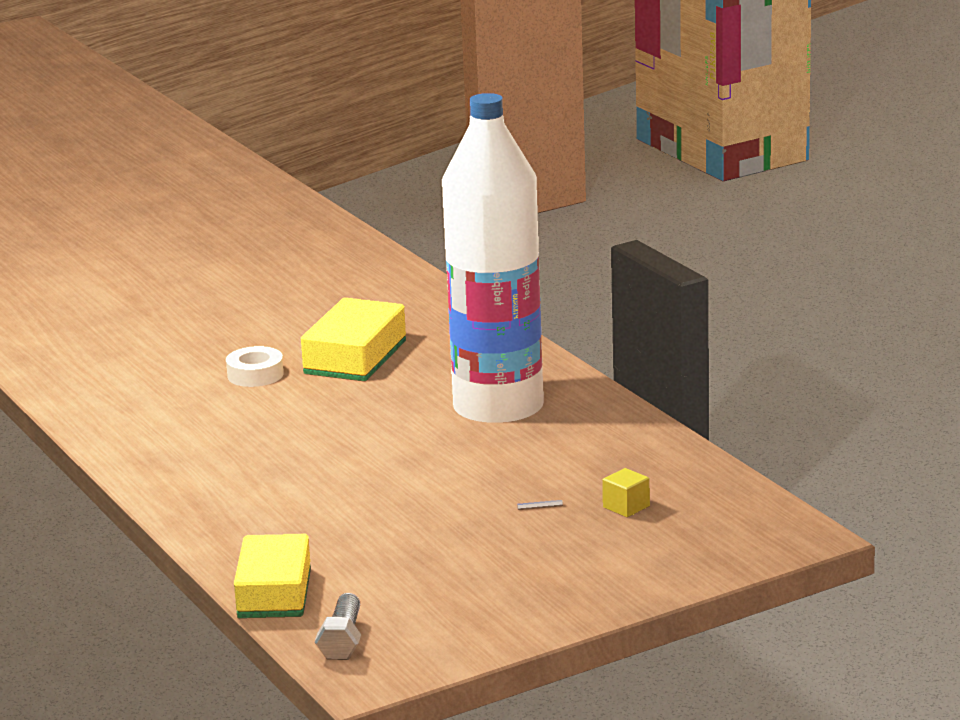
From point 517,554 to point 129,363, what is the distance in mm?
587

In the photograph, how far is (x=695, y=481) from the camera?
2.33 meters

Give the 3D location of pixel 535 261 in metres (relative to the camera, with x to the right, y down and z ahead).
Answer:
(0.052, -0.093, 2.426)

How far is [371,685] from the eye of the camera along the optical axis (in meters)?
2.03

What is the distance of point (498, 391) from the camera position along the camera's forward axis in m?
2.45

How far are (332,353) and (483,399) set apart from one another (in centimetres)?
18.9

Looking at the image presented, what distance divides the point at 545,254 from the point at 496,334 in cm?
275.2

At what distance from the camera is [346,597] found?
83.20 inches

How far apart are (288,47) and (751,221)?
1032mm

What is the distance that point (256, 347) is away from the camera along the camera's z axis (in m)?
2.60

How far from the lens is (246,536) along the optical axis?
219.9cm

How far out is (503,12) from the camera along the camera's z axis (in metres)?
5.17

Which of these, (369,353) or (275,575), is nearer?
(275,575)

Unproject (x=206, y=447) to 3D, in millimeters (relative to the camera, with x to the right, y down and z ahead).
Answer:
(-259, 83, 2440)

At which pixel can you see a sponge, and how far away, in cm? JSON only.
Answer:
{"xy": [272, 576], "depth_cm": 213.2}

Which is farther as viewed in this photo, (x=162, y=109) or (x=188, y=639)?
(x=188, y=639)

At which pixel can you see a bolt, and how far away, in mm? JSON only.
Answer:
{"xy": [340, 629], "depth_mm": 2056}

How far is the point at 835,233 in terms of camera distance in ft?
17.10
